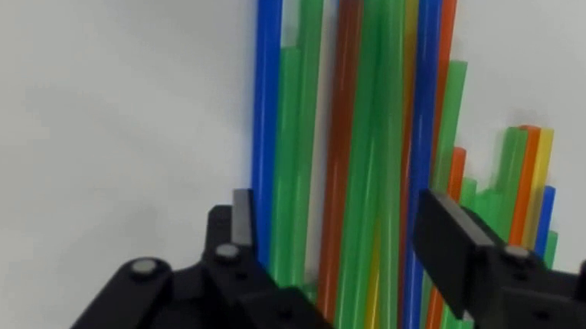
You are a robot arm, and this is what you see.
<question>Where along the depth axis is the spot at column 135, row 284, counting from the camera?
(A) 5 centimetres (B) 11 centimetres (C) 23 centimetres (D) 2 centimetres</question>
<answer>(B) 11 centimetres</answer>
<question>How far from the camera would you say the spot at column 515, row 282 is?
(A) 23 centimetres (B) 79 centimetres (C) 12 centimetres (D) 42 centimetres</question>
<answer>(C) 12 centimetres</answer>
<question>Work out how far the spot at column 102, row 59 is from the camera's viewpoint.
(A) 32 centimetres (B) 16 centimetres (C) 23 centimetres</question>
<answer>(B) 16 centimetres</answer>
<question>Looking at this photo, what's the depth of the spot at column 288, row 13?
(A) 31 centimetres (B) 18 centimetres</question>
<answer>(B) 18 centimetres</answer>
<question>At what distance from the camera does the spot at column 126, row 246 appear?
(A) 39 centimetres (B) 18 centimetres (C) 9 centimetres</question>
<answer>(B) 18 centimetres</answer>
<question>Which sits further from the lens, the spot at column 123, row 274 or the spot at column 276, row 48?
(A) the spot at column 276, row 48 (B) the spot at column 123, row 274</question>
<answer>(A) the spot at column 276, row 48</answer>
